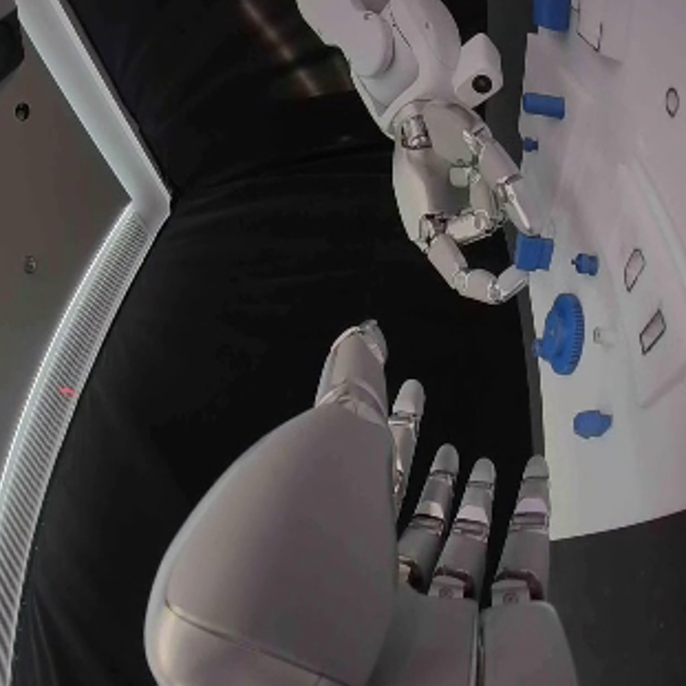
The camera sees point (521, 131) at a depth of 29.9 centimeters.
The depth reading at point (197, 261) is 110.7 centimeters.
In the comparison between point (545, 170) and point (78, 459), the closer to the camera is point (545, 170).
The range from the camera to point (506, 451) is 56.7 centimeters.
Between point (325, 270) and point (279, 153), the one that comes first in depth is point (325, 270).
